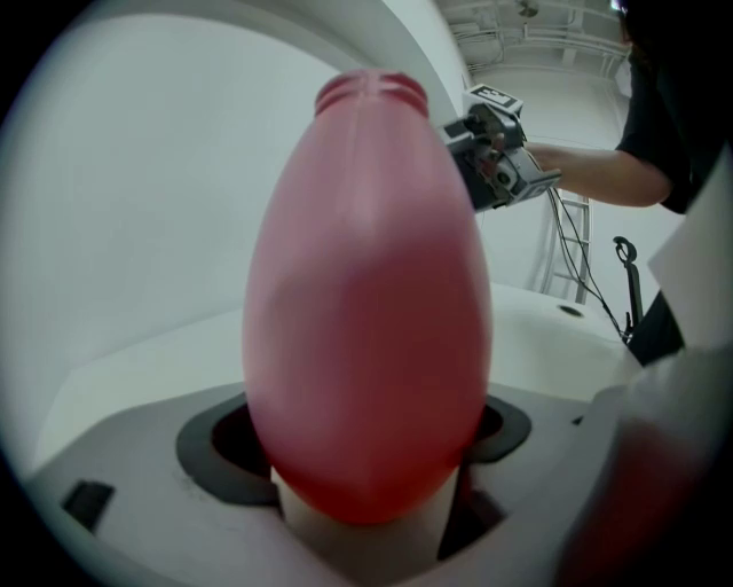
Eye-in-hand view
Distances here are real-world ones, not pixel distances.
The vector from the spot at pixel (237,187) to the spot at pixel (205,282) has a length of sixteen centimetres.
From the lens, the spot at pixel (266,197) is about twenty-five centimetres away.
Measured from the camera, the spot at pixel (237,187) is twenty-one centimetres away.
